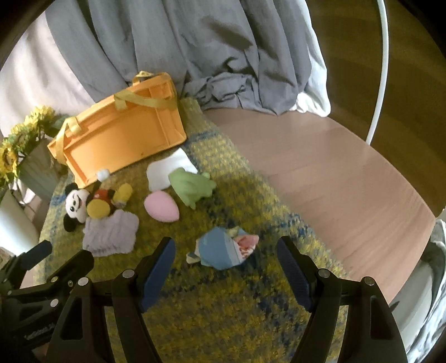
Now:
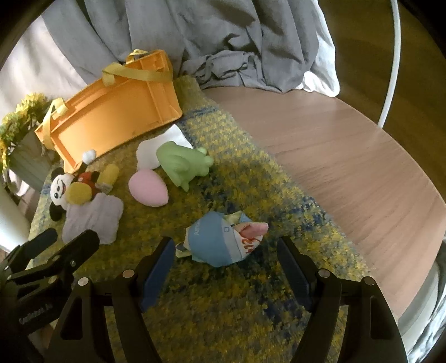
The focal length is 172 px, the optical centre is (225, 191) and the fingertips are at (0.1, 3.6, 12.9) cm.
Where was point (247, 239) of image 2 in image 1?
[244, 247]
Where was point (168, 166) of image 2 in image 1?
[179, 189]
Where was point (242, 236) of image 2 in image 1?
[240, 245]
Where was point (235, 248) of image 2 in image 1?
[234, 255]
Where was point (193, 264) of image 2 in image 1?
[201, 268]
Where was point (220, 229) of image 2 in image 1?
[222, 240]
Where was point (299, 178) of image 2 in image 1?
[287, 197]
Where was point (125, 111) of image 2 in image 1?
[135, 134]
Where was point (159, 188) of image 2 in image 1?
[171, 206]
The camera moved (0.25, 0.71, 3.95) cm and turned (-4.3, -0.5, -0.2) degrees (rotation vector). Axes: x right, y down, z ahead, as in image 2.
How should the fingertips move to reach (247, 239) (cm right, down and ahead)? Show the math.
Match in image 1: (244, 247)
Lens distortion: small
With the camera's turn undone = (244, 247) rotated by (4.3, 0.5, 0.2) degrees = (245, 233)
Shift in y = 233 - 239 = -6 px, too small to triangulate
Estimated depth ≈ 11.2 cm
Right of the camera = (x - centre x) × depth / focal length = (247 - 225) × 11.2 / 172 = 1.4 cm
Down from the camera = (y - centre y) × depth / focal length = (239 - 191) × 11.2 / 172 = 3.1 cm
From the fingertips = (right, down, depth) - fingertips = (1.4, 3.1, 11.2) - (0.1, 3.6, 12.9) = (1.3, -0.5, -1.7) cm
Between the fingers? yes
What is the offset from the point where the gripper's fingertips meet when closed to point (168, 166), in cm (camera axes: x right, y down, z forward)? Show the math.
Match in image 1: (179, 189)
Lens distortion: too large to triangulate
Estimated depth ≈ 15.3 cm
Right of the camera ≈ -5.3 cm
Down from the camera ≈ -2.4 cm
From the fingertips = (right, down, depth) - fingertips = (-5.3, -2.4, 15.3) - (0.1, 3.6, 12.9) = (-5.4, -6.0, 2.4) cm
Between the fingers? no
